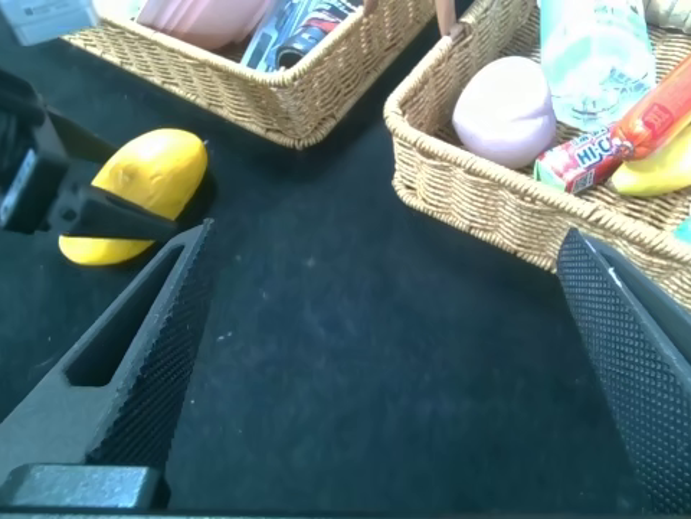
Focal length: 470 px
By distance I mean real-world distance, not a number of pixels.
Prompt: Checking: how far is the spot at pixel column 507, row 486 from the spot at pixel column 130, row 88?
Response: About 44.6 centimetres.

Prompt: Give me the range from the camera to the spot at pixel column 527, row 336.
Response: 25.9 centimetres from the camera.

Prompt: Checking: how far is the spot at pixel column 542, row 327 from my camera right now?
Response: The camera is 26.0 centimetres from the spot at pixel column 542, row 327.

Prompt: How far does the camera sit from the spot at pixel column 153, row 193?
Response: Somewhere near 31.9 centimetres.

